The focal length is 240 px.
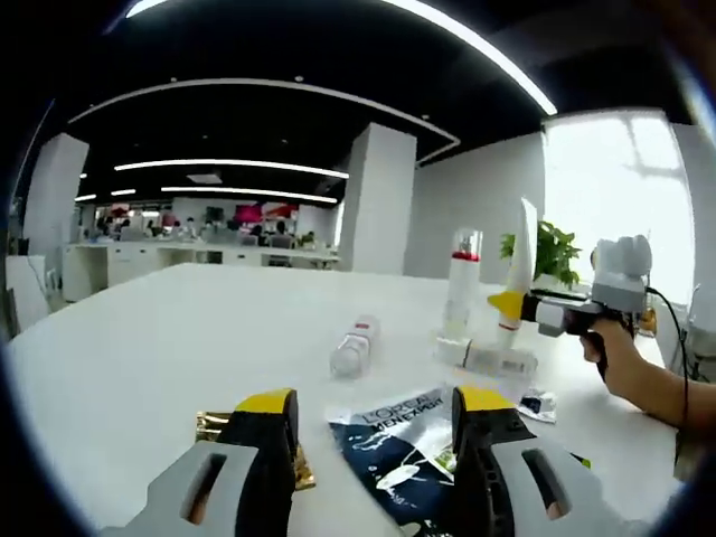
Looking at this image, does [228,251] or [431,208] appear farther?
[431,208]

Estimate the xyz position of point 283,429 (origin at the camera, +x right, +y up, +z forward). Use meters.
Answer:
(-0.031, -0.053, 0.071)

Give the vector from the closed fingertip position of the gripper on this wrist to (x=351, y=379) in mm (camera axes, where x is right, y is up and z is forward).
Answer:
(-13, -37, 76)

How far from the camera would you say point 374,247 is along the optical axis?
2.857 metres

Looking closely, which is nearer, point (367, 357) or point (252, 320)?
point (367, 357)

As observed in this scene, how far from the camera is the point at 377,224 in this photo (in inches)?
111.27

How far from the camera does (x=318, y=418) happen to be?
0.463 ft

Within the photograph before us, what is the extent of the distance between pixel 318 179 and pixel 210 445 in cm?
542.3

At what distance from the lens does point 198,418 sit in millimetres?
103

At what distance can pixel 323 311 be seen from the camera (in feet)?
1.340

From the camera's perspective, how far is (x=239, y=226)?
4302mm

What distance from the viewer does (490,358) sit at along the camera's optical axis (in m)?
0.226

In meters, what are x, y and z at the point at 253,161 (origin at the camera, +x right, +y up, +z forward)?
(-2.229, 2.321, 3.731)

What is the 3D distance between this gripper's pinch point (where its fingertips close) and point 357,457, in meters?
0.052

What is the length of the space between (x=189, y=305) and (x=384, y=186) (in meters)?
2.794

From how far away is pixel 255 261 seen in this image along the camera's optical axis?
6.969 ft

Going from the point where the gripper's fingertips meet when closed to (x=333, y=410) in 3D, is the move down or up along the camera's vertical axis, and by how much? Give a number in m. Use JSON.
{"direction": "down", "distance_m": 0.042}

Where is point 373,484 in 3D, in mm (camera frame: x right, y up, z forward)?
(2, -104, 89)

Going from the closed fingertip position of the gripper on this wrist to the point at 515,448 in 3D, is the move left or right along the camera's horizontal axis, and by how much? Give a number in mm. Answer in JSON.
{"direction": "right", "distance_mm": 49}

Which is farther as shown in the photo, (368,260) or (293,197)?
(293,197)

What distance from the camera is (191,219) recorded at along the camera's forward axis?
13.619 feet

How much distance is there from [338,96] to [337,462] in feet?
9.814

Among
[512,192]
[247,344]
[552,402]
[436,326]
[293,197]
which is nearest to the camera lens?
[552,402]

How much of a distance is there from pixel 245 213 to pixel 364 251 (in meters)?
3.136

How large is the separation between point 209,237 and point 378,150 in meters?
3.653

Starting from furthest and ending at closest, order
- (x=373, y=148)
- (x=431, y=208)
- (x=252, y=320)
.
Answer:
1. (x=431, y=208)
2. (x=373, y=148)
3. (x=252, y=320)

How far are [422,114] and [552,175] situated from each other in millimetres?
1690
